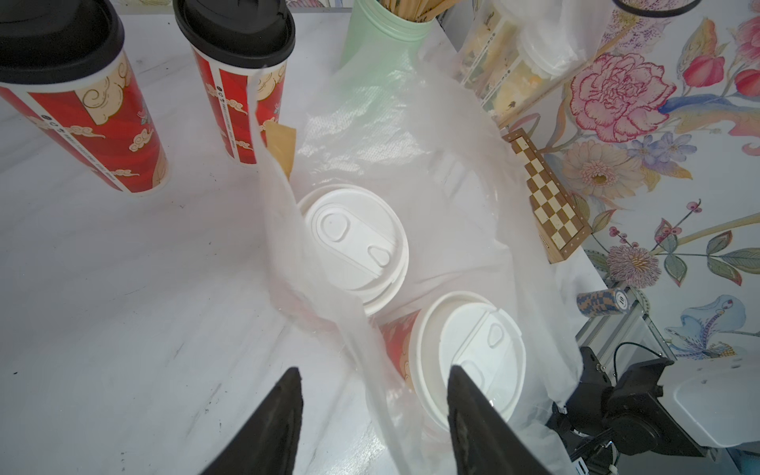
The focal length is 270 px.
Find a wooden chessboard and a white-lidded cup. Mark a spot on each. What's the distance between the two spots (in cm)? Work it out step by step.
Wooden chessboard: pixel (563, 226), depth ≈ 50.0 cm
White-lidded cup: pixel (463, 332), depth ≈ 18.7 cm
Gap across the image ≈ 30.0 cm
Depth gap = 50.0 - 18.7 = 31.3 cm
Total distance = sqrt(gap across the image^2 + depth gap^2) = sqrt(30.0^2 + 31.3^2) = 43.4 cm
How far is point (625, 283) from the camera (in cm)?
56.6
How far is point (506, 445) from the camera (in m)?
0.062
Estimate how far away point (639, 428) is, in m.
0.286
